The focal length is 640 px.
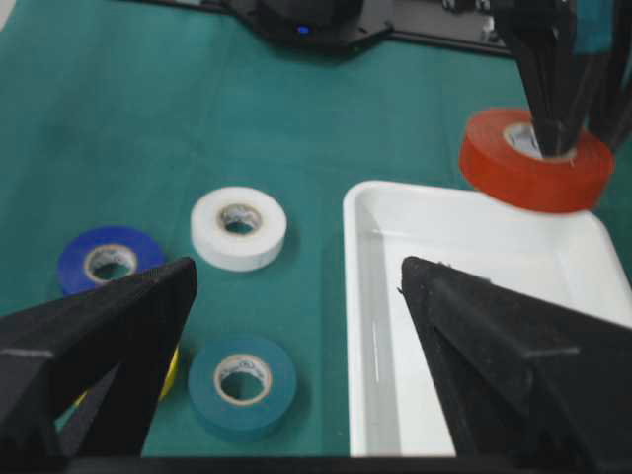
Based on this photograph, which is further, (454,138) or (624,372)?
(454,138)

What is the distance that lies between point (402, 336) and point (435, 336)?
34.3 centimetres

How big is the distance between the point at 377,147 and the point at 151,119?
0.700ft

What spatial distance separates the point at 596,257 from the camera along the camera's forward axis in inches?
20.07

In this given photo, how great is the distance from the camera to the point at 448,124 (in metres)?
0.654

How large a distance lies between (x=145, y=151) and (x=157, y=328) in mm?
458

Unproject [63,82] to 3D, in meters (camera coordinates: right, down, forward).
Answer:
(-0.237, -0.154, 0.607)

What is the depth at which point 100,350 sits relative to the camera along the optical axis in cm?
10.0

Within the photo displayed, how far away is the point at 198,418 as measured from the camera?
0.396 metres

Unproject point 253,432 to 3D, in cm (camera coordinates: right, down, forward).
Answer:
(-3.6, 11.4, 38.7)

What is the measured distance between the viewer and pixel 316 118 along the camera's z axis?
628 millimetres

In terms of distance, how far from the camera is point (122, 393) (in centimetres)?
12.3

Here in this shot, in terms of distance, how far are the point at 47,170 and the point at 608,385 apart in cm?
52.3

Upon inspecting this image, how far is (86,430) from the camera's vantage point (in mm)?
117

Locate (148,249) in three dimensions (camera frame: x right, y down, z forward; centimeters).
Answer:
(-12.0, 0.3, 46.9)

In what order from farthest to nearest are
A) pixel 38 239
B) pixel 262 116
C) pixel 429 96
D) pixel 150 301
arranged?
pixel 429 96
pixel 262 116
pixel 38 239
pixel 150 301

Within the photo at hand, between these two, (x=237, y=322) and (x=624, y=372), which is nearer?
(x=624, y=372)

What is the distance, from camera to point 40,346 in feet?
0.296

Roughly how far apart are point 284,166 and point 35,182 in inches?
8.23

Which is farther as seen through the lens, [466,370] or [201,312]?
[201,312]

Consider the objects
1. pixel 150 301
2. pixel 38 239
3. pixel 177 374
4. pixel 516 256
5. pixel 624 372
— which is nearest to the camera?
pixel 624 372

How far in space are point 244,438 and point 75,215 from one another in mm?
229

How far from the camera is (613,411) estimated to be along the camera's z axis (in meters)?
0.077
